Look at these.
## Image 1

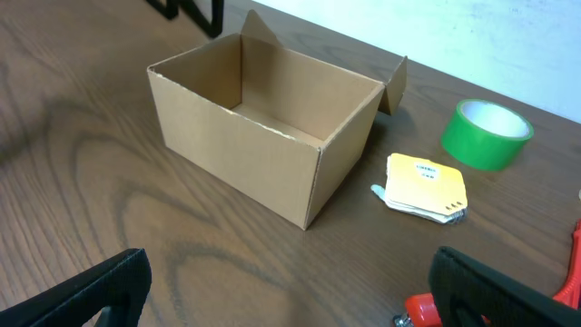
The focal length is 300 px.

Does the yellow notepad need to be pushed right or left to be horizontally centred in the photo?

Left.

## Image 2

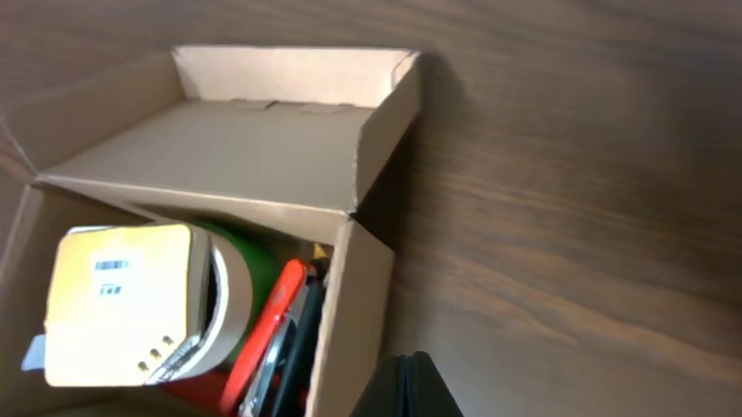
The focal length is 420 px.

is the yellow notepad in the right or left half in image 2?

Left.

